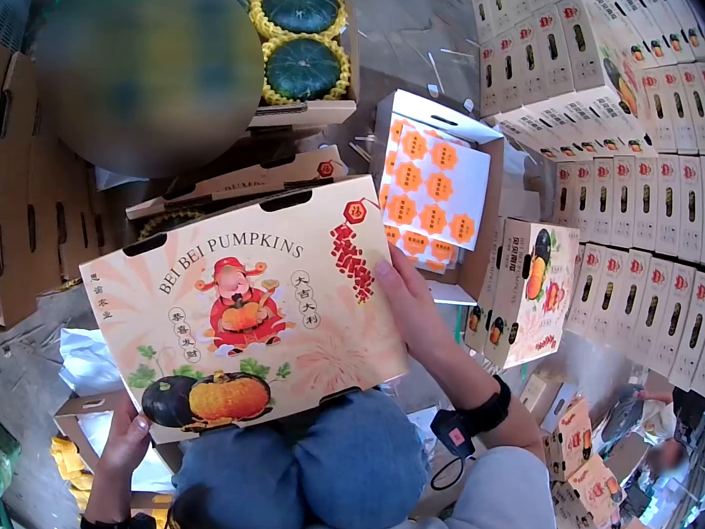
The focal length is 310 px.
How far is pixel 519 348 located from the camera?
1.916 ft

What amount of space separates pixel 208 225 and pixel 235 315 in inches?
3.45

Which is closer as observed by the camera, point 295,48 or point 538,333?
point 295,48

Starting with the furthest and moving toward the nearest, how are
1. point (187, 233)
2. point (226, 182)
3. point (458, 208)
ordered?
point (458, 208) > point (226, 182) > point (187, 233)

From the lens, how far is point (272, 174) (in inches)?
15.48

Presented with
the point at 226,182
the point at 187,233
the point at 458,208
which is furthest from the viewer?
the point at 458,208

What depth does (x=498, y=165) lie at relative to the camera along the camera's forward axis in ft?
1.90

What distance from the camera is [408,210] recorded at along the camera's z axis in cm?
58.0

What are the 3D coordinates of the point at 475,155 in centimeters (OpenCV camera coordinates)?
(26.1, -22.4, 57.8)

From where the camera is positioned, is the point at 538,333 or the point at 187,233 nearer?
the point at 187,233

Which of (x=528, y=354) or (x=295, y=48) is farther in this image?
(x=528, y=354)

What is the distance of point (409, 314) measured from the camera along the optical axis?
299mm

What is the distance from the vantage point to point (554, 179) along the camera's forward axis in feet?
2.34

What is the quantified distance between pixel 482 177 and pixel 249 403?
1.913 ft

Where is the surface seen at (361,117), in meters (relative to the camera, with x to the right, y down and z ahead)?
(0.026, -0.284, 0.553)

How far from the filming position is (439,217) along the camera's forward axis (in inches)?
23.18

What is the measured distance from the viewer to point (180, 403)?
0.861 feet

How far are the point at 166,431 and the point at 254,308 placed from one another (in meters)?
0.18

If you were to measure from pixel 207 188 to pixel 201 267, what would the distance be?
0.16m

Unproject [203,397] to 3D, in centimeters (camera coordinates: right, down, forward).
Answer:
(-14.8, 13.8, 26.9)

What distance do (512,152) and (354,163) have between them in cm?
41.5

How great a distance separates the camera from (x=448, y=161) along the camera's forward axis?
1.893ft

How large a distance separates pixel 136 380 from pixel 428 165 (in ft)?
1.94
